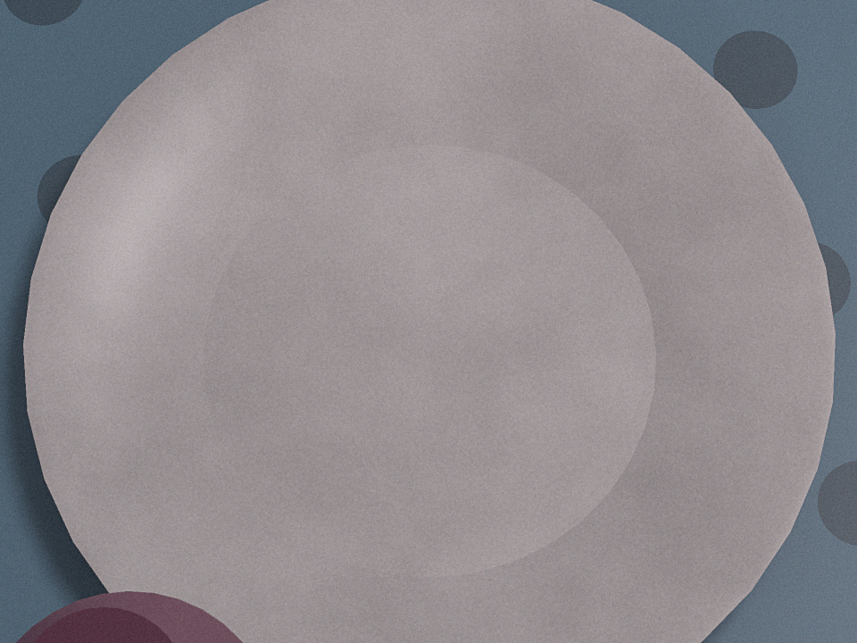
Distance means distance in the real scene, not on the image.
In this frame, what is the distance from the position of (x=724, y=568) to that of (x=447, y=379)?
7.7 centimetres

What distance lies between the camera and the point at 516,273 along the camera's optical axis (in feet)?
2.449

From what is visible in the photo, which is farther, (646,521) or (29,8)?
(29,8)

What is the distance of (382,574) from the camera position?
2.377ft

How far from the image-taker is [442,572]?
0.725 m

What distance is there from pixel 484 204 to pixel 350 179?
3.2 centimetres

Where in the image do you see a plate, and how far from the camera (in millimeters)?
(431, 330), 742 millimeters

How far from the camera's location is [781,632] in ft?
2.375

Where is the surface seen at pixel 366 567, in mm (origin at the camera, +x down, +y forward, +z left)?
(55, 725, 14)

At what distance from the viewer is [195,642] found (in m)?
0.604

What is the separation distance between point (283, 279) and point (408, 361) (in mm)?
35

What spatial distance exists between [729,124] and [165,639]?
0.752ft

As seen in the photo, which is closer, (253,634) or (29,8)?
(253,634)

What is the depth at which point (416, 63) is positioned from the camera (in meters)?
0.755

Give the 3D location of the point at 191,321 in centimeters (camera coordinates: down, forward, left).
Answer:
(0.0, 74.2, 5.4)

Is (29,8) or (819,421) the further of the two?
(29,8)

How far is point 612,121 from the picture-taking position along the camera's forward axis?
0.750 metres

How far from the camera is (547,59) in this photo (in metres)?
0.753
